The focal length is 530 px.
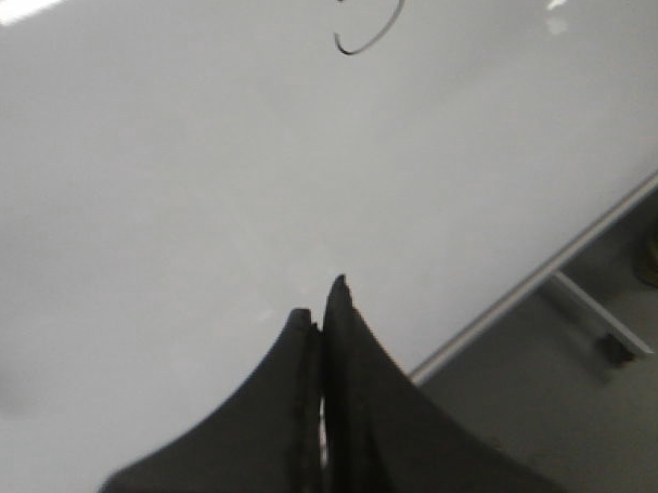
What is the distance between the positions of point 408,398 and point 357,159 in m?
0.293

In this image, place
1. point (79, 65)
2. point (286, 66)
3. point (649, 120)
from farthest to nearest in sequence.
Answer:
point (649, 120) → point (286, 66) → point (79, 65)

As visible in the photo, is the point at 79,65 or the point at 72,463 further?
the point at 72,463

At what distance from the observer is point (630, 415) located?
44.68 inches

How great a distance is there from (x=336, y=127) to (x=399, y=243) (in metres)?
0.108

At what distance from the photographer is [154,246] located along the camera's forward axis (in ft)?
1.026

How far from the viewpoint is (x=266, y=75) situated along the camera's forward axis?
0.314 metres

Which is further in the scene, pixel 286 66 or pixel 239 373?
pixel 239 373

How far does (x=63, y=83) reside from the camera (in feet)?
0.861

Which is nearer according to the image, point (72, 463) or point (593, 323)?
point (72, 463)

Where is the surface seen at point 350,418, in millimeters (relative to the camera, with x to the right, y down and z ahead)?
(3, 26, 80)

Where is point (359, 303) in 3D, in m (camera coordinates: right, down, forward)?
(0.023, 0.044, 0.406)

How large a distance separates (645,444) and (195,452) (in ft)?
4.217

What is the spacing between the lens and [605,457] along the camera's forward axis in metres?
1.091

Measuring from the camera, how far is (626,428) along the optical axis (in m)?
1.120

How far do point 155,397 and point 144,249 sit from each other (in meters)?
0.100

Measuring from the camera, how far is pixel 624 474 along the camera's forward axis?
107.4 cm

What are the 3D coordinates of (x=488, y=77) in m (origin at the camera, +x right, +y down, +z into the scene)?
(0.120, -0.128, 0.399)

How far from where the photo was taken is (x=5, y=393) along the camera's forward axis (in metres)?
0.297

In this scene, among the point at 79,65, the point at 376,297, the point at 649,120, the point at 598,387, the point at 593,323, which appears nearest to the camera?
the point at 79,65

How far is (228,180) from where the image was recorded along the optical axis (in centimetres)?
32.3

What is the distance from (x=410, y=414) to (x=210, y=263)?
27.0cm

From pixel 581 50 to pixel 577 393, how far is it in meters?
0.920
